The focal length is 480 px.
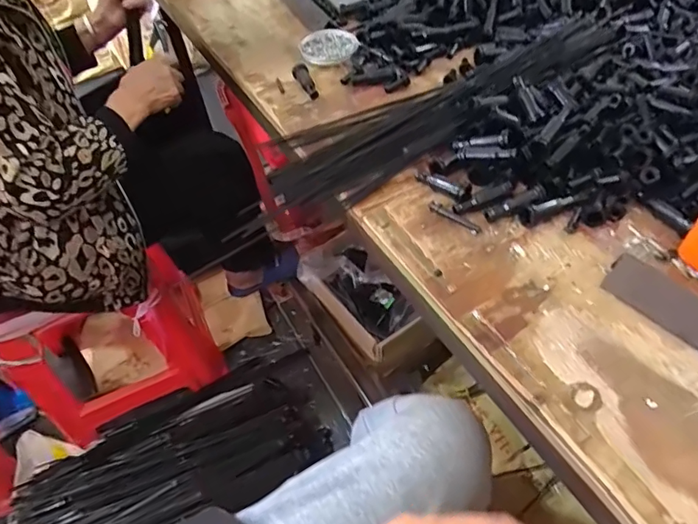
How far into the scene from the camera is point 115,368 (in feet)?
3.926

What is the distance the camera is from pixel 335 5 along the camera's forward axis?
86.8 cm

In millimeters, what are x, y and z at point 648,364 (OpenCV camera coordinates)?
(252, 86, 407)

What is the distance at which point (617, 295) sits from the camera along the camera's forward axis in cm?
45.0

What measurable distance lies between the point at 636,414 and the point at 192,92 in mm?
985

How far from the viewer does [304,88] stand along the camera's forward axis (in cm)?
70.4

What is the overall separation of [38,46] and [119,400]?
0.709m

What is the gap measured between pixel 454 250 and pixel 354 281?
25.65 inches

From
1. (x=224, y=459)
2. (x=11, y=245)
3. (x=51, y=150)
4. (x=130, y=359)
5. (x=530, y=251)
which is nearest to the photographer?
(x=530, y=251)

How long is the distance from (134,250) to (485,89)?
59.5 cm

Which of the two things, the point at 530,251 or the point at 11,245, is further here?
the point at 11,245

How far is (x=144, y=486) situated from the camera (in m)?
0.949

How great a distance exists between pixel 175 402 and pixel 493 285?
936 millimetres

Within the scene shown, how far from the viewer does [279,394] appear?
1.148m

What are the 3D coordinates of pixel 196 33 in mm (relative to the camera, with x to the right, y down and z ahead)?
(-258, -386, 819)

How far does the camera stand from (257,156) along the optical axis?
3.697 ft

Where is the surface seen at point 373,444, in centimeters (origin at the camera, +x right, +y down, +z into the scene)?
(2.3, 17.5, 46.5)

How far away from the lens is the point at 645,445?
14.41 inches

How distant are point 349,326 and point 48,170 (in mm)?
677

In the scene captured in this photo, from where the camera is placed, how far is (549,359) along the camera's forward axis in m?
0.417

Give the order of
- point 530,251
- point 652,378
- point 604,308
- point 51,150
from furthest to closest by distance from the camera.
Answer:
1. point 51,150
2. point 530,251
3. point 604,308
4. point 652,378

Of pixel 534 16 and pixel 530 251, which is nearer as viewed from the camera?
pixel 530 251

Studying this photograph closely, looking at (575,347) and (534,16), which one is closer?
(575,347)
